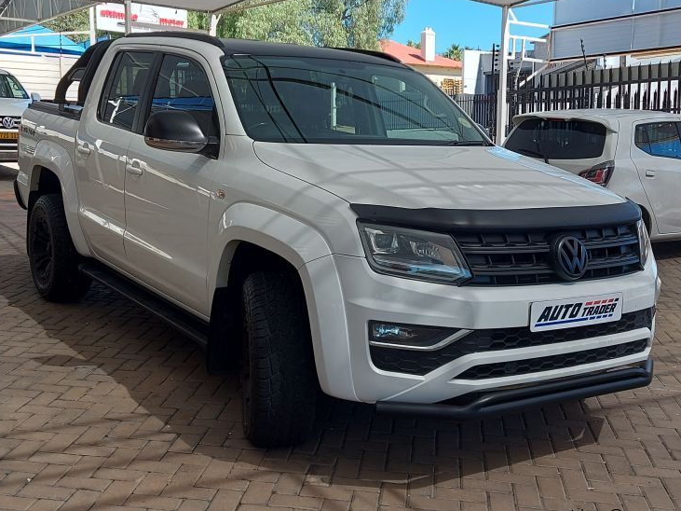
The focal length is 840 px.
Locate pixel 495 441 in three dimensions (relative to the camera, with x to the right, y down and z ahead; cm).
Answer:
(76, 91, 412)

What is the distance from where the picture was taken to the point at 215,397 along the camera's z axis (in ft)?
15.2

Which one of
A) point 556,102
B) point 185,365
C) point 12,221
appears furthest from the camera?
point 556,102

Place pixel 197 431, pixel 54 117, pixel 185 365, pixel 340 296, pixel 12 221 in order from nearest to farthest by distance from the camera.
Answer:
pixel 340 296, pixel 197 431, pixel 185 365, pixel 54 117, pixel 12 221

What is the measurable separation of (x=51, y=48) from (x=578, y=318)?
1322 inches

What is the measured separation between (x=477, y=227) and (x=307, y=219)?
70 cm

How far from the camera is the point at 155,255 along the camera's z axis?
472cm

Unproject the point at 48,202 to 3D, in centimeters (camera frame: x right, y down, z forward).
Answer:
(-213, -38, 617)

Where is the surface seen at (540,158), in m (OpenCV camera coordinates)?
(2.09, -1.02, 8.79)

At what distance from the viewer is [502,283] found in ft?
11.2

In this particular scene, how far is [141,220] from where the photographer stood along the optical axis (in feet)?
15.9

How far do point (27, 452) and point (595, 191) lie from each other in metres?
2.90

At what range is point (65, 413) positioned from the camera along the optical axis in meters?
4.37

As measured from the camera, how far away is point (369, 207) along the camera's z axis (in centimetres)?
338

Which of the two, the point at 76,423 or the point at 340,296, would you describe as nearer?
the point at 340,296

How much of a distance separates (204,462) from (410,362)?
1114 mm

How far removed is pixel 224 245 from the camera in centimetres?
398

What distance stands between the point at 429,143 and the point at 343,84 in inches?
24.3

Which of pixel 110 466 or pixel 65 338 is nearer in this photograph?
pixel 110 466

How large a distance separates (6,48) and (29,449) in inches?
1246

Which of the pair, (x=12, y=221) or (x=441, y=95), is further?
(x=12, y=221)

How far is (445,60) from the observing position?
7112cm

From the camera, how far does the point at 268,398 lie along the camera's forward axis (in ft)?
12.0
